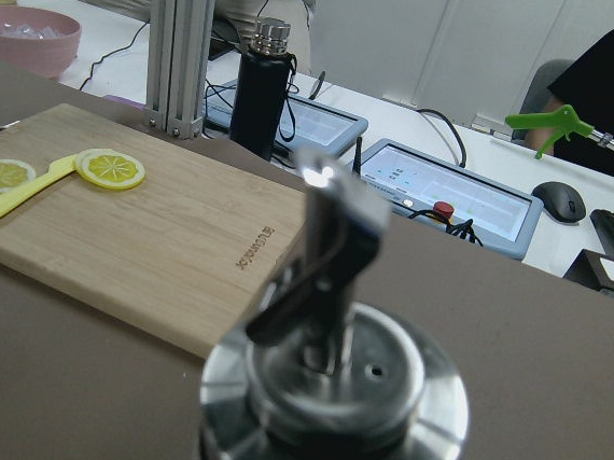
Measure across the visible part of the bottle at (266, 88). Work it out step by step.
True size: about 6.9 cm
Opposite edges: (237, 83), (286, 92)
Size in the image = sqrt((286 - 237)^2 + (92 - 83)^2) = 50 px
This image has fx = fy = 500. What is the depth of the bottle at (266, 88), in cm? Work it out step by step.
Depth = focal length * true size / size in the image = 500 * 6.9 / 50 = 69.0 cm
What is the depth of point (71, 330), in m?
0.348
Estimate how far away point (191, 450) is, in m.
0.295
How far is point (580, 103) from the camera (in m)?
1.274
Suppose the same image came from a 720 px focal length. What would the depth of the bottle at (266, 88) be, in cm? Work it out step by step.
Depth = focal length * true size / size in the image = 720 * 6.9 / 50 = 99.4 cm
